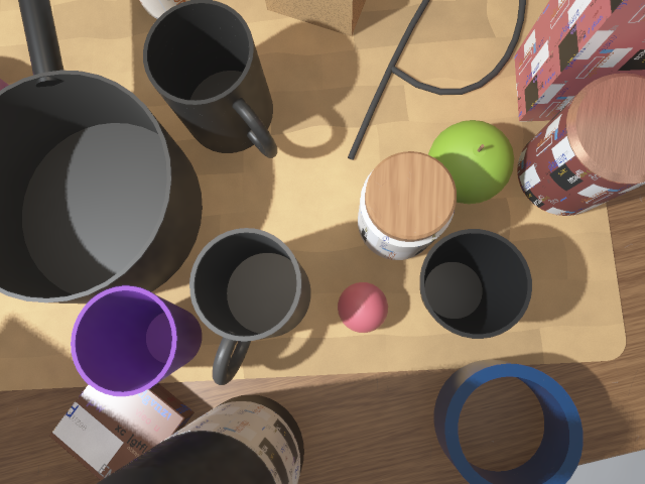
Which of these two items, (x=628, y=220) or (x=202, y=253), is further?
(x=628, y=220)

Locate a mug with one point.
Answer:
[247, 293]

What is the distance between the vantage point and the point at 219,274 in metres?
0.41

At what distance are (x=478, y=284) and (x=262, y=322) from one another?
178 millimetres

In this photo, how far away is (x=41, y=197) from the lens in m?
0.47

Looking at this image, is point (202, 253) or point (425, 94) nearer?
point (202, 253)

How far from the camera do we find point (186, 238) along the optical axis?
438 mm

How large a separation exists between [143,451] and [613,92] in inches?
16.39

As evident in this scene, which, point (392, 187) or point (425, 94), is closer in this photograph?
point (392, 187)

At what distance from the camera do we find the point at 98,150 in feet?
1.56

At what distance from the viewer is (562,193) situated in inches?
15.91

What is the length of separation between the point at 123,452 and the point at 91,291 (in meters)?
0.14

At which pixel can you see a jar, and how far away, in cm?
(405, 205), 36.0 cm

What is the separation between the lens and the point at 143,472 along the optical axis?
21.2cm

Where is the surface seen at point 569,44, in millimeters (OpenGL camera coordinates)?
(162, 129, -365)

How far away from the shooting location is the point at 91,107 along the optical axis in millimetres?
446

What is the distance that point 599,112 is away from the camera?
13.97 inches

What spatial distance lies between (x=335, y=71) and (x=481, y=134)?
0.488 feet

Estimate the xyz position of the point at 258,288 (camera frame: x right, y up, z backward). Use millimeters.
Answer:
(-54, -39, -452)

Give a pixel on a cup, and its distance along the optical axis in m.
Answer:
(476, 283), 0.446 m

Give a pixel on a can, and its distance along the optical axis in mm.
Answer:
(603,144), 352 mm
